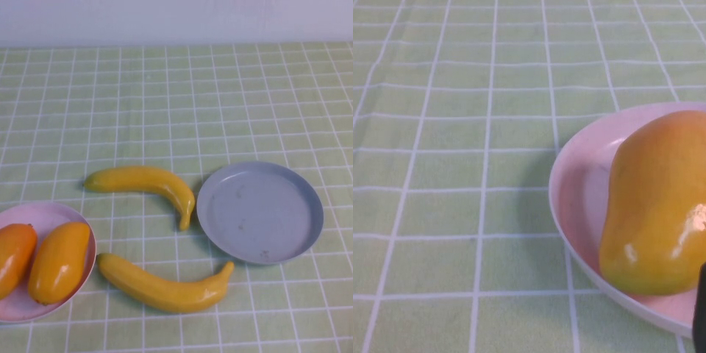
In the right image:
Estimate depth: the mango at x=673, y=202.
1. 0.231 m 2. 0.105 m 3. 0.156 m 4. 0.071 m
1
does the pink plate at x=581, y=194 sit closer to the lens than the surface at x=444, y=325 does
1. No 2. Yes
1
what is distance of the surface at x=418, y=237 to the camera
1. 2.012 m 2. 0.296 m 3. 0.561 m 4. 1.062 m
2
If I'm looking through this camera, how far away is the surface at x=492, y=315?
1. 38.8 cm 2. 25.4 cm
2
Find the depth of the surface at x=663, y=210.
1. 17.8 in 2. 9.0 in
2
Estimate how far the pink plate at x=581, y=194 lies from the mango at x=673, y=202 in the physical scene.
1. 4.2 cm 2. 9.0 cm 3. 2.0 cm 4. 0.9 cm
2
